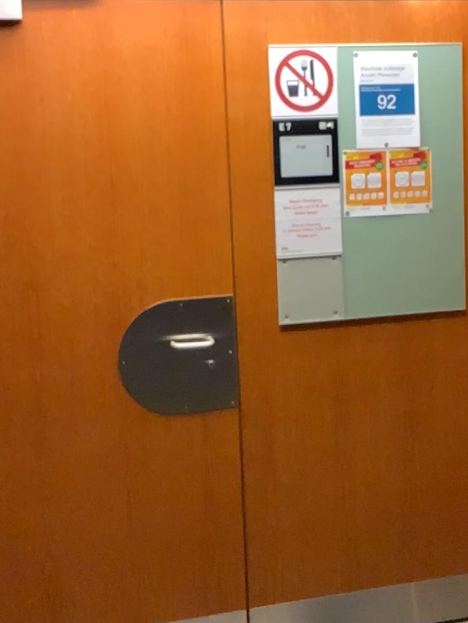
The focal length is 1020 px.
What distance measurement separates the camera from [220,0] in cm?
295

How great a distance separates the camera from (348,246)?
3.17 metres

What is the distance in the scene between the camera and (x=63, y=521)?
3130 millimetres

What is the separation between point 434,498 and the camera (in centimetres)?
337

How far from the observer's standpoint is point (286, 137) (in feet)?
10.1

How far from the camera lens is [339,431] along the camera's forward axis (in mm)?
3267

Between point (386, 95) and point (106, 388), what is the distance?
1243 millimetres

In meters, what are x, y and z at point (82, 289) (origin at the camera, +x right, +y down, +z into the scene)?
(-0.44, -0.07, 3.03)

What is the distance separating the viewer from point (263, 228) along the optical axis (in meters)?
3.11

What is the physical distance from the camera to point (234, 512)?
10.6ft

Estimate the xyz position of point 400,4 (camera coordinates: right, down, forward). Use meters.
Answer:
(0.51, -0.95, 3.06)

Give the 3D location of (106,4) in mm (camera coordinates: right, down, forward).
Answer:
(-366, -880, 2899)

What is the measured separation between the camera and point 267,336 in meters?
3.17
